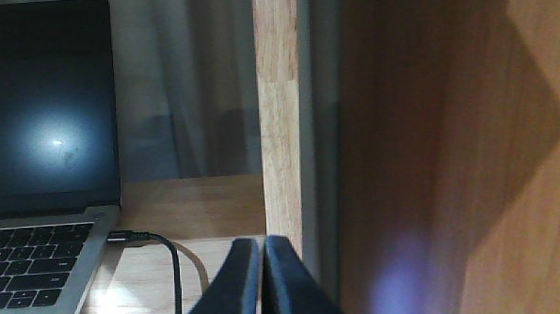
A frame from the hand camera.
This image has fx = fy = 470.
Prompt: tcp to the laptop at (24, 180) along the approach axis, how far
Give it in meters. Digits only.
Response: 0.340

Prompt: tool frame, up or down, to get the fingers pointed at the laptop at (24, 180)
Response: down

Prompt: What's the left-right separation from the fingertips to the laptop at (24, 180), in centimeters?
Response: 23.4 left

